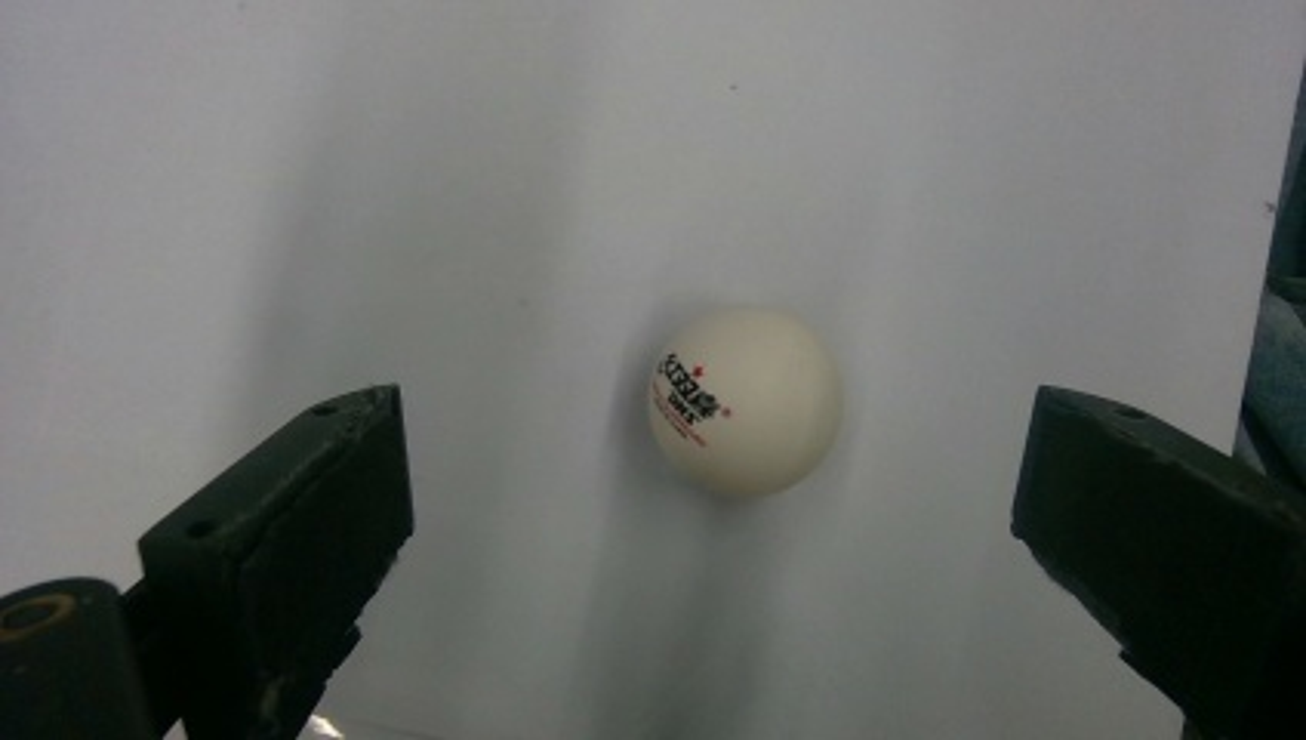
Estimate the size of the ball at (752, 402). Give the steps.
True span ≈ 3.7 cm
Edge pixels: (648, 402), (842, 402)
Span in pixels = 842 − 648 = 194 px
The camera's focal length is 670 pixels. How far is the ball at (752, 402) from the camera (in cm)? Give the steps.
Distance from the camera = focal length × true span ÷ span in pixels = 670 × 3.7 ÷ 194 = 12.8 cm
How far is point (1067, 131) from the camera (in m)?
0.157
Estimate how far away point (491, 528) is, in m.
0.162
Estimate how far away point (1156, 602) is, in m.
0.071
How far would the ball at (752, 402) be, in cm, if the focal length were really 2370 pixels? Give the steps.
Distance from the camera = focal length × true span ÷ span in pixels = 2370 × 3.7 ÷ 194 = 45.2 cm
